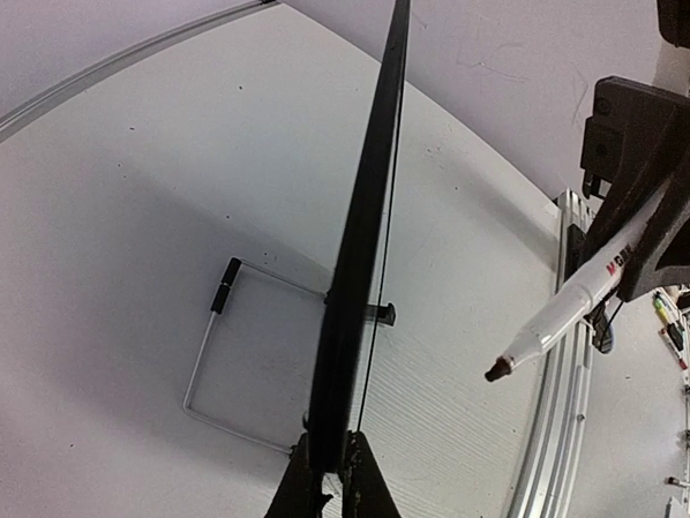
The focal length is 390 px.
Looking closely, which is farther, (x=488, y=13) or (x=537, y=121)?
(x=537, y=121)

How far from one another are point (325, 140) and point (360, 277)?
47.6 cm

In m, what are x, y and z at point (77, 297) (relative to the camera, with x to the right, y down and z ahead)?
(-0.232, 0.035, 0.287)

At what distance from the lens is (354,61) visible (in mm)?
647

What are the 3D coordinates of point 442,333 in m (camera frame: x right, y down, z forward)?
(0.111, 0.086, 0.434)

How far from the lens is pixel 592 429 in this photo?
1.484 feet

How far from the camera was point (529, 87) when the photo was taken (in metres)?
0.616

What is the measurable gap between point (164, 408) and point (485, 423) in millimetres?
333

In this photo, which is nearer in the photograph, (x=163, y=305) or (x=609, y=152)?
(x=609, y=152)

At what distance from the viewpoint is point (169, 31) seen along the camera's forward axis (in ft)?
1.663

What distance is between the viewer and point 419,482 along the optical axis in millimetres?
337

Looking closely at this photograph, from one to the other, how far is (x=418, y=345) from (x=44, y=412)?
366 mm

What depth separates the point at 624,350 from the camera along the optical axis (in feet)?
1.891

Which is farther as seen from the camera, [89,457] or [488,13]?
[488,13]

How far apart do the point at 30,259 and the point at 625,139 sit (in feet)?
1.388

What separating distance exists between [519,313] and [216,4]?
0.704 metres

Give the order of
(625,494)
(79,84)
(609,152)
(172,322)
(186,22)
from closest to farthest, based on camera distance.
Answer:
(609,152)
(172,322)
(79,84)
(625,494)
(186,22)

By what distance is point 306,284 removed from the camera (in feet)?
1.288

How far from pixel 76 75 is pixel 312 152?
13.52 inches

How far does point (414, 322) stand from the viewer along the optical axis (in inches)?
16.76

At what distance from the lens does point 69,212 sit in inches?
12.40

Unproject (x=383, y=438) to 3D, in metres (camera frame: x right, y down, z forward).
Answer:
(0.037, 0.171, 0.346)

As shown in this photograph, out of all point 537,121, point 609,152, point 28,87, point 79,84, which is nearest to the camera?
point 609,152
